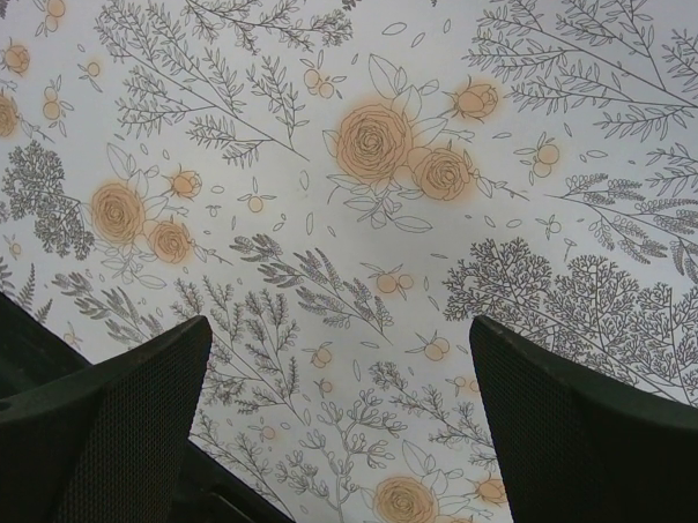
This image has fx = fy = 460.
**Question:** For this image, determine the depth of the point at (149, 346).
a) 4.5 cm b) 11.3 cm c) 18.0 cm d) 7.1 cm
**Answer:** b) 11.3 cm

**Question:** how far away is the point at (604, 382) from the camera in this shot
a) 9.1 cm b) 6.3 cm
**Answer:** a) 9.1 cm

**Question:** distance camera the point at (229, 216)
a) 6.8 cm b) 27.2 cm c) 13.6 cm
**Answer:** b) 27.2 cm

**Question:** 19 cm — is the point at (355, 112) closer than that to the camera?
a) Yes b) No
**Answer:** b) No

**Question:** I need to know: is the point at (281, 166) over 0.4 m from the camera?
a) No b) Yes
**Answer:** a) No

